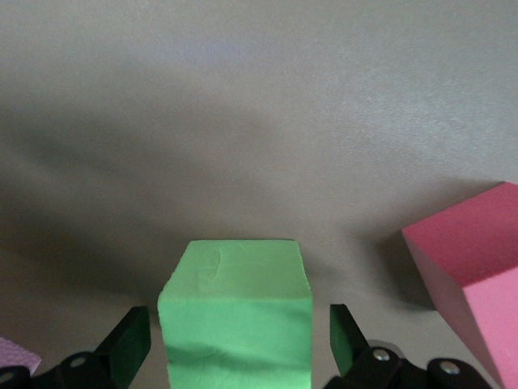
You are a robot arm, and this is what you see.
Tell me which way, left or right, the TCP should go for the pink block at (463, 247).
right

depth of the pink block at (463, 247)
13.6cm

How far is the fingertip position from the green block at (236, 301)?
5.0cm

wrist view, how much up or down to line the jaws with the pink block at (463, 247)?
4.0cm up

